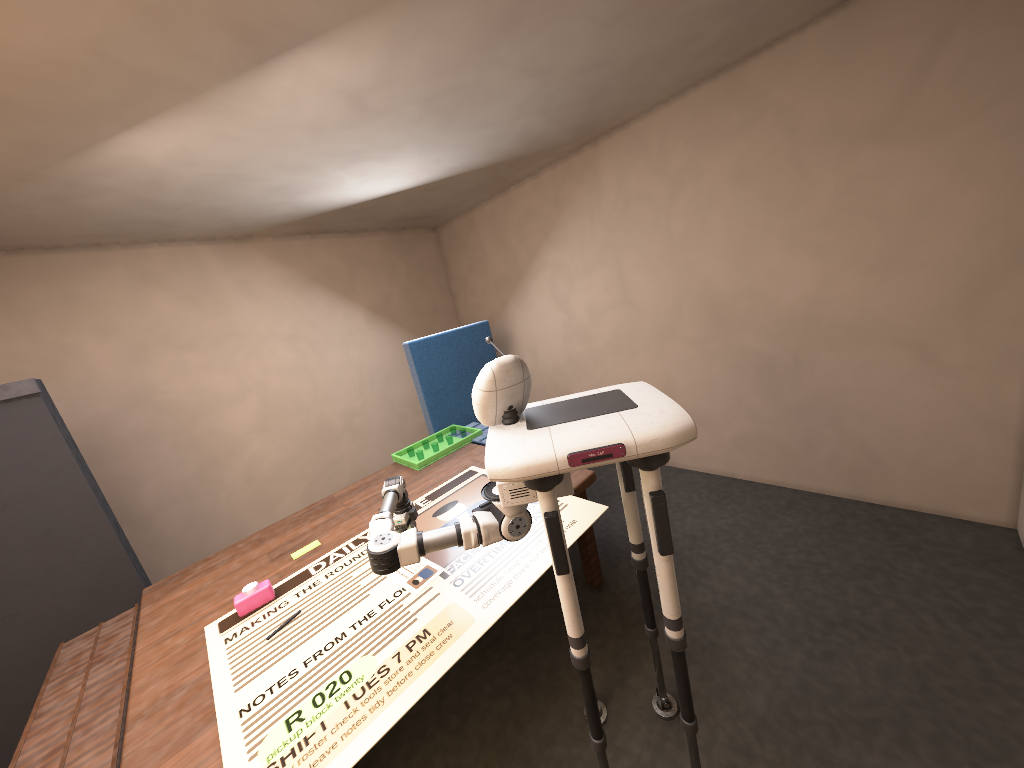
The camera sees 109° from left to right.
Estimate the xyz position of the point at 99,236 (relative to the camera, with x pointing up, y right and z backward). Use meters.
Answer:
(0.979, -2.737, -2.432)

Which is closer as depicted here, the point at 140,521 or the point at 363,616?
the point at 363,616

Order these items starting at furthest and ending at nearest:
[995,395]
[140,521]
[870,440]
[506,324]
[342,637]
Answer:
[506,324]
[140,521]
[870,440]
[995,395]
[342,637]

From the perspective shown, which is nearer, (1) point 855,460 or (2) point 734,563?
(2) point 734,563

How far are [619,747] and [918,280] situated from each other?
2.570m

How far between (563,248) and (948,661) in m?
3.185

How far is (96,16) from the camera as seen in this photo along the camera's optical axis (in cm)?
100.4

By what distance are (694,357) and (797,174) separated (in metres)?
1.227

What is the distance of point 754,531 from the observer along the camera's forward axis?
2280 mm

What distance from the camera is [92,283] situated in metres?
2.565

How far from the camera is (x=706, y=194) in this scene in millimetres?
2381

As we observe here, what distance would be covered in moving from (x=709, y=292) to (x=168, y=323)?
404.3cm

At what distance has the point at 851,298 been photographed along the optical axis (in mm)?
2057

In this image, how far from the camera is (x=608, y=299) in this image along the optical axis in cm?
311.5

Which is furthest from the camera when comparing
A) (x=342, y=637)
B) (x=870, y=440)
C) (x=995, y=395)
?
(x=870, y=440)

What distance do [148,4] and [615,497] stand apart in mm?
3307

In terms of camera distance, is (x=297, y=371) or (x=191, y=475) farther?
(x=297, y=371)

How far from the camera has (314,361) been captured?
3.537 metres

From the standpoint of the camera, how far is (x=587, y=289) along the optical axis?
10.588 feet

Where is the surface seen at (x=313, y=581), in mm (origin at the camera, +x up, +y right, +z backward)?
(-867, -872, -1610)

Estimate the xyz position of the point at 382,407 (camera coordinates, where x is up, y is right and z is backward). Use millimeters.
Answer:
(-257, -1415, -4006)

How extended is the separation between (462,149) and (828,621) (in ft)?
10.612

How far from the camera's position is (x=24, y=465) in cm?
167.6
